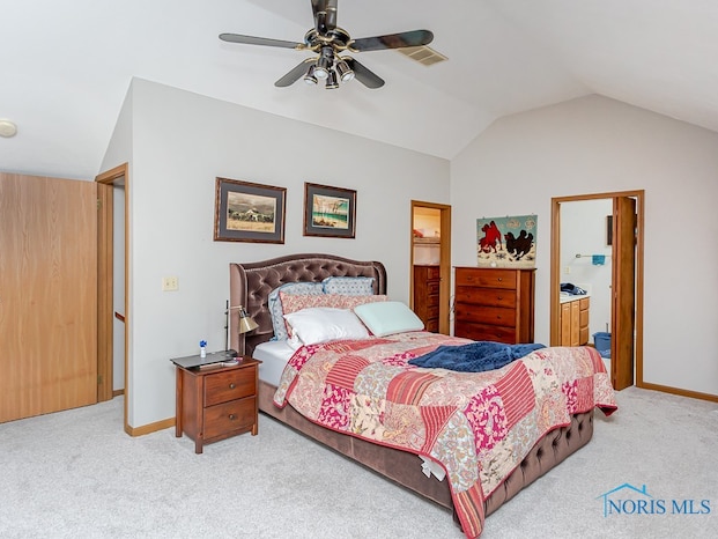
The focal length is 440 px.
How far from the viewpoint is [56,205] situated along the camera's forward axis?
12.7 ft

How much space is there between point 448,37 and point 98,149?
3.10m

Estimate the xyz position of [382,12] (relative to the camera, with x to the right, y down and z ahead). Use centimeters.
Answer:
(17, -185, 320)

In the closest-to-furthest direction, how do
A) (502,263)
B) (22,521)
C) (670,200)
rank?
(22,521) → (670,200) → (502,263)

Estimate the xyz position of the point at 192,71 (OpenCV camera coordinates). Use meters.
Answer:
(-1.31, -1.56, 3.49)

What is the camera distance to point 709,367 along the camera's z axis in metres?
4.35

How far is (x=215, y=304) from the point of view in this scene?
3.89 m

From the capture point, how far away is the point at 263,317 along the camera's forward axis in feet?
13.2

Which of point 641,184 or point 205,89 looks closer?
point 205,89

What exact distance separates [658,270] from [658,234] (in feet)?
1.22

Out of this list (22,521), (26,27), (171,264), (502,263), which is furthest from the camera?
(502,263)

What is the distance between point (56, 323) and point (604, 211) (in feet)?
22.8

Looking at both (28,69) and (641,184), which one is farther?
(641,184)

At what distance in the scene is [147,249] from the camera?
3450 mm

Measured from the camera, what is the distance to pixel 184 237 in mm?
3668

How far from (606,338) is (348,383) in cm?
471

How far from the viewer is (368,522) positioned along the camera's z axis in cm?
235

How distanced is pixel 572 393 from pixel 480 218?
3.37 metres

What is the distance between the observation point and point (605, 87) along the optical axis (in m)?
4.26

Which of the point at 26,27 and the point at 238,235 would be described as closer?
the point at 26,27

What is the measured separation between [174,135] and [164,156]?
0.19 metres

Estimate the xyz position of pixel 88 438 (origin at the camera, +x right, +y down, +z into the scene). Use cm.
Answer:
(-205, 128, 335)

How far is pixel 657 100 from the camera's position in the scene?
390cm
